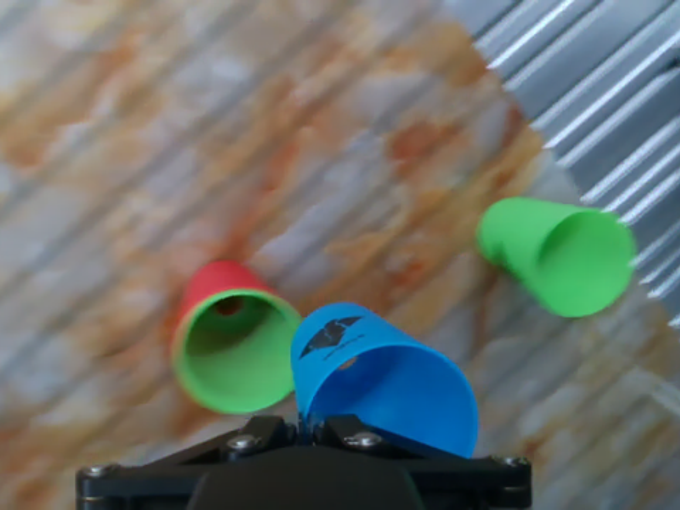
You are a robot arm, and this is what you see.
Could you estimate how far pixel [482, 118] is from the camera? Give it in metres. It's 0.479 metres away.
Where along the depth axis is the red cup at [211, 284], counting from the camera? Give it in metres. Around 0.388 metres.
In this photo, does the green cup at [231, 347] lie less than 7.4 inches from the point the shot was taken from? no
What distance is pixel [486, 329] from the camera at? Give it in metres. 0.529 metres or so.
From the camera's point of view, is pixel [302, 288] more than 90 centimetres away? no
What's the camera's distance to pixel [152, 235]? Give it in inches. Looks like 17.1 inches.
